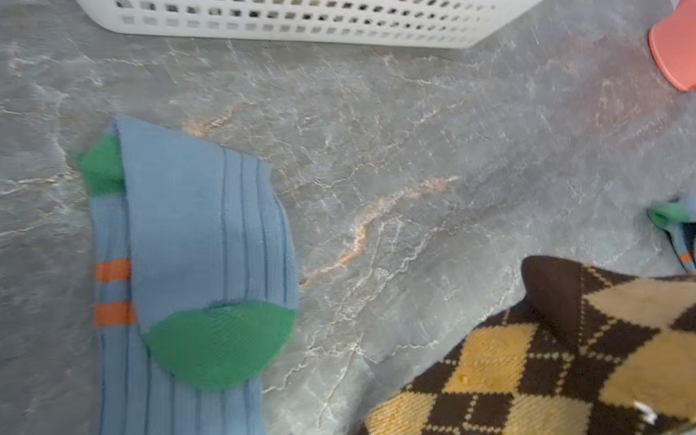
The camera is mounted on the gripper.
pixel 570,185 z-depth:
33.1 centimeters
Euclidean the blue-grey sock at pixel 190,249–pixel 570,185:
32.3 centimeters
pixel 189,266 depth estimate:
18.5 centimeters
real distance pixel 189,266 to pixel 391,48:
22.0 centimeters
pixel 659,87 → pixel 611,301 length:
48.7 centimeters
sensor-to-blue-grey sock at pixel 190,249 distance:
18.6 centimeters
